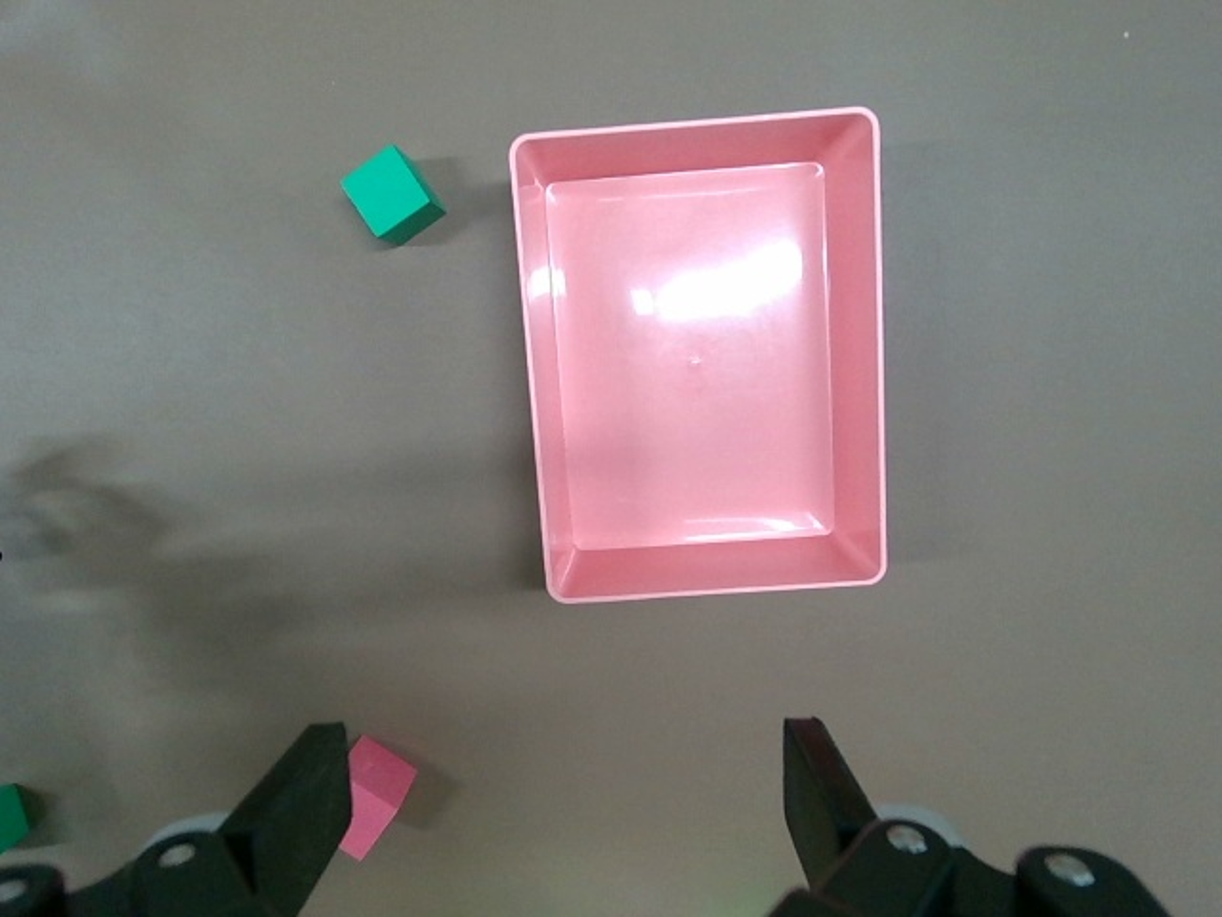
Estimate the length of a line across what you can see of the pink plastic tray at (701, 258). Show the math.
Physical size ≈ 32.5 cm
Edge pixels: (692, 122), (728, 591)
Apparent size = √((728 - 692)² + (591 - 122)²) = 470 px
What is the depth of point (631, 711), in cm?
64.9
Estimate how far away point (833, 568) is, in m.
0.55
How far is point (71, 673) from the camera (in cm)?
66.0
